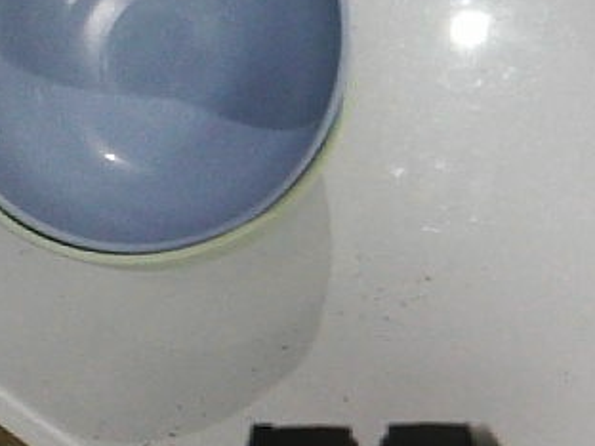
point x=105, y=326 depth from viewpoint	13.5in
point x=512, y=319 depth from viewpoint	13.1in
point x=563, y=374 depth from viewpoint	12.8in
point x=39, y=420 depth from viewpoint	13.2in
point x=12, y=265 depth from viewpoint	14.0in
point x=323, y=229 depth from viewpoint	13.8in
